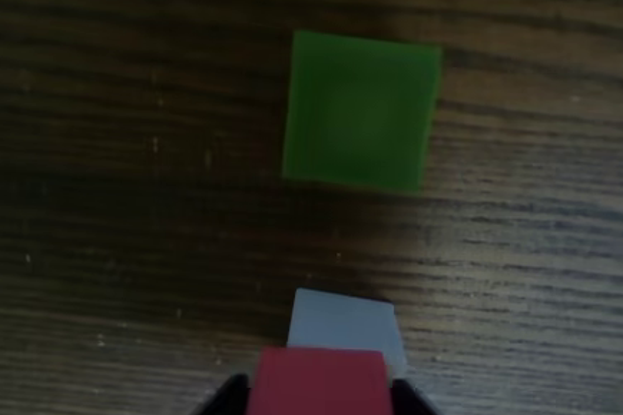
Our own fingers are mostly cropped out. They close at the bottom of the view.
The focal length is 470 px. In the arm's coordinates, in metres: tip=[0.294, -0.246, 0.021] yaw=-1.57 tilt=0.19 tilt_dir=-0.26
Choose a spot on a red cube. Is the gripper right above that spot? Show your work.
Red cube: at (315, 404)
Going straight down, the gripper lands at: (314, 405)
Gap right in the picture ≈ 0.001 m
Gap up in the picture ≈ 0.011 m
Picture right, in the arm's axes = (cos(yaw), sin(yaw)) = (cos(-1.57), sin(-1.57)) = (0.001, -1.000)
Picture up, in the arm's axes = (-sin(yaw), cos(yaw)) = (1.000, 0.001)
Move = gap right * picture right + gap up * picture up = 0.001 * (0.001, -1.000) + 0.011 * (1.000, 0.001) = (0.011, -0.001) m
Goal = tip + move = (0.294, -0.246) + (0.011, -0.001) = (0.305, -0.247) m
Distance to move = sqrt(0.011^2 + (-0.001)^2) = 0.011 m
Lined up (within 0.02 m)? 0.011 < 0.02, so yes
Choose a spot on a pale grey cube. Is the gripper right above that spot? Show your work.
Pale grey cube: at (347, 326)
Going straight down, the gripper lands at: (314, 405)
Gap right in the picture ≈ 0.008 m
Gap up in the picture ≈ 0.009 m
Picture right, in the arm's axes = (cos(yaw), sin(yaw)) = (cos(-1.57), sin(-1.57)) = (0.001, -1.000)
Picture up, in the arm's axes = (-sin(yaw), cos(yaw)) = (1.000, 0.001)
Move = gap right * picture right + gap up * picture up = 0.008 * (0.001, -1.000) + 0.009 * (1.000, 0.001) = (0.009, -0.008) m
Goal = tip + move = (0.294, -0.246) + (0.009, -0.008) = (0.303, -0.254) m
Distance to move = sqrt(0.009^2 + (-0.008)^2) = 0.012 m
Lined up (within 0.02 m)? 0.012 < 0.02, so yes
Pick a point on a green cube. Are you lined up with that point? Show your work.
Green cube: at (361, 110)
Going straight down, the gripper lands at: (314, 405)
Gap right in the picture ≈ 0.009 m
Gap up in the picture ≈ 0.060 m
Picture right, in the arm's axes = (cos(yaw), sin(yaw)) = (cos(-1.57), sin(-1.57)) = (0.001, -1.000)
Picture up, in the arm's axes = (-sin(yaw), cos(yaw)) = (1.000, 0.001)
Move = gap right * picture right + gap up * picture up = 0.009 * (0.001, -1.000) + 0.060 * (1.000, 0.001) = (0.060, -0.009) m
Goal = tip + move = (0.294, -0.246) + (0.060, -0.009) = (0.354, -0.255) m
Distance to move = sqrt(0.060^2 + (-0.009)^2) = 0.061 m
Lined up (within 0.02 m)? 0.061 >= 0.02, so no
